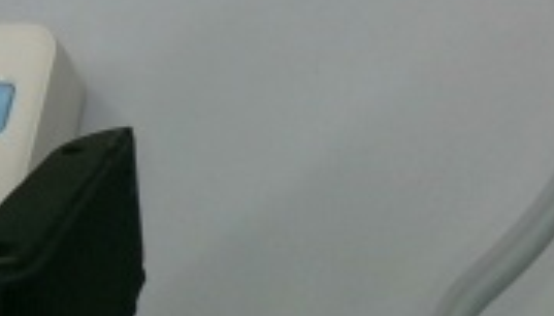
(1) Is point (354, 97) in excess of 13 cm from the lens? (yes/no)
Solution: yes
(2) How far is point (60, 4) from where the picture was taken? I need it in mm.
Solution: 260 mm
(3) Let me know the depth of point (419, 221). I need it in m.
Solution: 0.21 m
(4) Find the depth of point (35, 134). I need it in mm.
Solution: 200 mm
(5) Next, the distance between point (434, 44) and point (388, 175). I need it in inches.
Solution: 2 in
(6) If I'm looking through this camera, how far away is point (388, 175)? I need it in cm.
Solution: 22 cm
